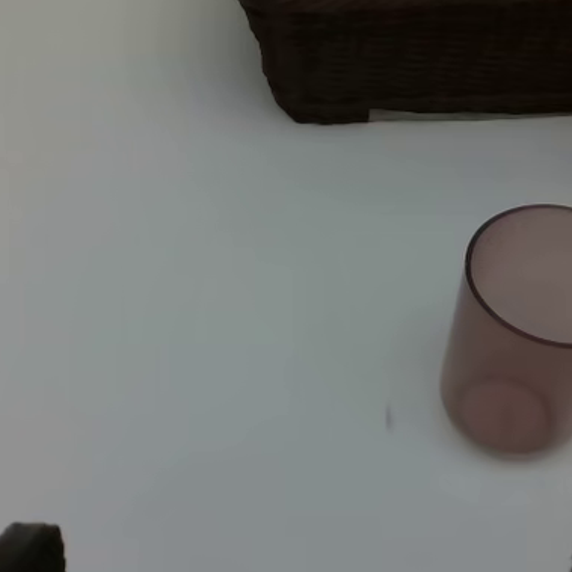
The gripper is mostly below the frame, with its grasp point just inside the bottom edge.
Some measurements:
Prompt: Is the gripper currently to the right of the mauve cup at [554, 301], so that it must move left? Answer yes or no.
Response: no

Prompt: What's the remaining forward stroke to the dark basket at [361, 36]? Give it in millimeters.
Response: I'd say 387 millimeters.

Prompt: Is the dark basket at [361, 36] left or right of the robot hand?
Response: The dark basket at [361, 36]? right.

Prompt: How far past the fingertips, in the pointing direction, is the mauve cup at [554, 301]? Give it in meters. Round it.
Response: Close to 0.25 meters.

